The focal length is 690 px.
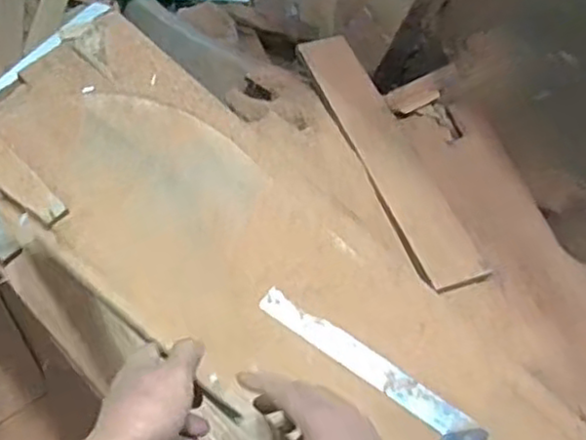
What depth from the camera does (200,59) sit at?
152.5 centimetres

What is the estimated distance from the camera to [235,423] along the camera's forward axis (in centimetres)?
56.4

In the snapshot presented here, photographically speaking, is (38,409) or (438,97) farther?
(38,409)

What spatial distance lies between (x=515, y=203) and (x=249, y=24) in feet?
3.036

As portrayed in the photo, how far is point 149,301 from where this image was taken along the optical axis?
3.035 feet

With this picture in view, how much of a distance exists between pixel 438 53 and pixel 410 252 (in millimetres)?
411

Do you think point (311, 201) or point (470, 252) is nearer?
point (311, 201)

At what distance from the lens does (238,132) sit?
1041 millimetres

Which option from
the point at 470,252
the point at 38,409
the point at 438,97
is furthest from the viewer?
the point at 38,409

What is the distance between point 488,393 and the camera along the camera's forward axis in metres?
0.923

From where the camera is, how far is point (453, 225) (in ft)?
3.719

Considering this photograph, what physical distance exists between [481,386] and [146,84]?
630mm

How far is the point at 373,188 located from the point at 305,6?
4.204 ft

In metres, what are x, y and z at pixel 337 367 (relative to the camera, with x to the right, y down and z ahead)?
(0.050, 0.182, 0.906)

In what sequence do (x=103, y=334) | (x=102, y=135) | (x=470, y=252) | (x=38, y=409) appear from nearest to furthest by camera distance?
(x=103, y=334)
(x=102, y=135)
(x=470, y=252)
(x=38, y=409)

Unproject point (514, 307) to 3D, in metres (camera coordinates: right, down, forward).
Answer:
(0.311, 0.124, 1.098)

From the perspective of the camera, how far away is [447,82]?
129.0 cm

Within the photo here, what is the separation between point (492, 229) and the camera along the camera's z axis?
3.851 feet

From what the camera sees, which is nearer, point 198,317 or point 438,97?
point 198,317

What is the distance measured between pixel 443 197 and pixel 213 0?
37.72 inches

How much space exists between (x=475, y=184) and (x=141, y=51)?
1.935 feet

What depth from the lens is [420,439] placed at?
2.931 feet

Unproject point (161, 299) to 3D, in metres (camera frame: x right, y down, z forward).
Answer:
(-0.180, 0.107, 0.930)
